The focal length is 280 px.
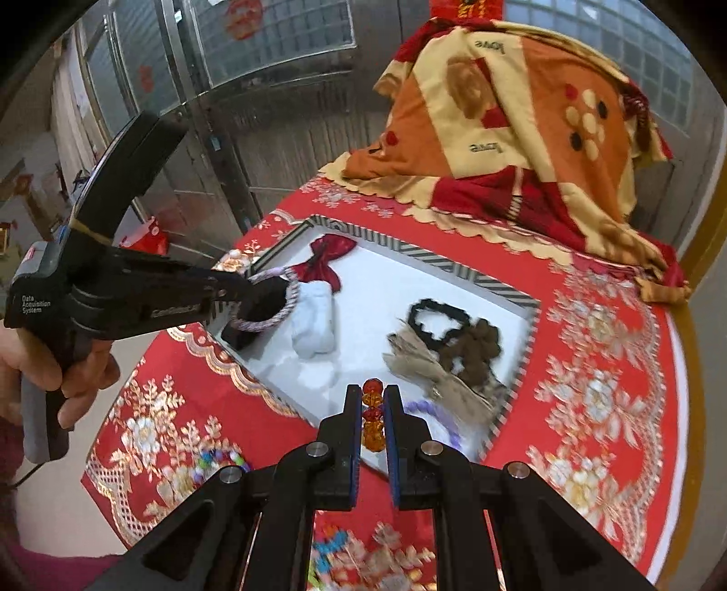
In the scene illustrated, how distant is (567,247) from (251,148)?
1.086 metres

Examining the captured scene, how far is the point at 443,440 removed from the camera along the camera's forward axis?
0.228m

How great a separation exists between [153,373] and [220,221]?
4.085 ft

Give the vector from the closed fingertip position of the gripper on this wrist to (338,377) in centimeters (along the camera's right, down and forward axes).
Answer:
(-2.9, 1.8, 14.8)

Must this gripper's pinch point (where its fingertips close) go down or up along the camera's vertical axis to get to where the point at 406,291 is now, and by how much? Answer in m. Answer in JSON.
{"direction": "up", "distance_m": 0.073}

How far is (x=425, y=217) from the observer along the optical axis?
1.358ft

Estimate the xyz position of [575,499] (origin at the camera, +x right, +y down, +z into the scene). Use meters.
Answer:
(0.202, 0.171, 0.172)

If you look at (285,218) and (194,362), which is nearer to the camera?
(194,362)

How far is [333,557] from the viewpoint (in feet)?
0.584

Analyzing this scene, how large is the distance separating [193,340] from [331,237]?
0.784ft

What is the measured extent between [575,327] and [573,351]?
0.121 ft

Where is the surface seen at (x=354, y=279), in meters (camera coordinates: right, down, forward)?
(-0.014, -0.054, 0.351)

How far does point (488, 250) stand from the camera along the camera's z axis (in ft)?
1.198

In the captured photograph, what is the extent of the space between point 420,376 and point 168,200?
204.3 cm

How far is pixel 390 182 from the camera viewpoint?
46.0 cm

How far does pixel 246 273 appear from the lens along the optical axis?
13.19 inches

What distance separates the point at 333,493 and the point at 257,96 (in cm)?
106.3

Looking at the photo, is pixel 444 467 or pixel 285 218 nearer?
pixel 444 467

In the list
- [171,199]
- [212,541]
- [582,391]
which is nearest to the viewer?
[212,541]

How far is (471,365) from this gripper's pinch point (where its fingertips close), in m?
0.155

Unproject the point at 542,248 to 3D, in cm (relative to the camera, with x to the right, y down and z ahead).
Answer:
(26.9, -11.2, 35.7)

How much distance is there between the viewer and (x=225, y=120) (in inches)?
30.94

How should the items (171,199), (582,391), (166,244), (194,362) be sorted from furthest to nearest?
1. (166,244)
2. (171,199)
3. (194,362)
4. (582,391)

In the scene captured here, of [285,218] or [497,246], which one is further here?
[285,218]

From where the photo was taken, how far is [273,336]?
0.313m

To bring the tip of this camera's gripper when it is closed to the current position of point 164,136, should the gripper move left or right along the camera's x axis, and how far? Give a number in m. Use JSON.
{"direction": "left", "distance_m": 0.088}

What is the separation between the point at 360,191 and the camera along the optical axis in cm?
47.9
